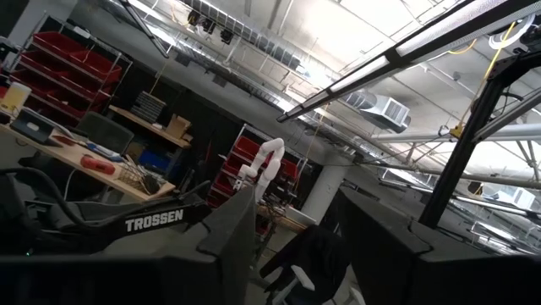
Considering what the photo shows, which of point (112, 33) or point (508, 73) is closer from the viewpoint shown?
point (508, 73)

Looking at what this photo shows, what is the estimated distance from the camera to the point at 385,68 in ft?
6.544

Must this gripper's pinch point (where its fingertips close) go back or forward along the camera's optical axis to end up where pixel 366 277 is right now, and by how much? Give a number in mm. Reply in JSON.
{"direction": "back", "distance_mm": 29}

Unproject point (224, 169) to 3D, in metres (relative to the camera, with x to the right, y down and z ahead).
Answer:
(-0.806, 0.235, 4.618)

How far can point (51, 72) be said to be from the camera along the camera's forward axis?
4.101m

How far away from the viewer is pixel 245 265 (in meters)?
0.086

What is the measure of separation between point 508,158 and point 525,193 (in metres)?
0.931

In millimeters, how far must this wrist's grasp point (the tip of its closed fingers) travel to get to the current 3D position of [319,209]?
5532

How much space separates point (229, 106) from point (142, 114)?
1.520 m

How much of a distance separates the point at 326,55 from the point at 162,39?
2.973 meters

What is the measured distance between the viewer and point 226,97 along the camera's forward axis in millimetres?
5170

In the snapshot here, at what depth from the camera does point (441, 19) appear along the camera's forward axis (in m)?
1.402

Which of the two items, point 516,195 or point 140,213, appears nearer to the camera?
point 140,213

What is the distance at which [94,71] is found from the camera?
13.962 feet

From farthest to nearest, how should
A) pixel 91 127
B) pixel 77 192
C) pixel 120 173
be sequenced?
pixel 91 127
pixel 77 192
pixel 120 173

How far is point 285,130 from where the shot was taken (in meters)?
5.453

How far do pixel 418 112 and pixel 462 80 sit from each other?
1.025 metres

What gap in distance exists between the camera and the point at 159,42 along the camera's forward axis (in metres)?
4.839

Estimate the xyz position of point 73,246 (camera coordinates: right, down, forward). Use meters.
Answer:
(-0.266, 0.123, 0.362)

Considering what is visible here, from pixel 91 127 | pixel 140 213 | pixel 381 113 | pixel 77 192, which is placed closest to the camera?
pixel 140 213

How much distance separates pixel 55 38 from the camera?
417.9 cm

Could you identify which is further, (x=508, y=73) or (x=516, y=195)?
(x=516, y=195)

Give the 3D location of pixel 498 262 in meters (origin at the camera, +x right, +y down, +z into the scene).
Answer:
(0.032, 0.015, 0.039)

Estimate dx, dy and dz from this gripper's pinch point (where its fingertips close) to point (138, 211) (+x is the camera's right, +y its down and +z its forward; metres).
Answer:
(-0.241, 0.078, 0.359)

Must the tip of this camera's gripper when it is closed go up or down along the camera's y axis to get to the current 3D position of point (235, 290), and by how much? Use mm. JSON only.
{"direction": "down", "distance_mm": 18}

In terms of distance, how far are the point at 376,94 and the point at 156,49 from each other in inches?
150.89

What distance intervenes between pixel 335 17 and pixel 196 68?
2.914m
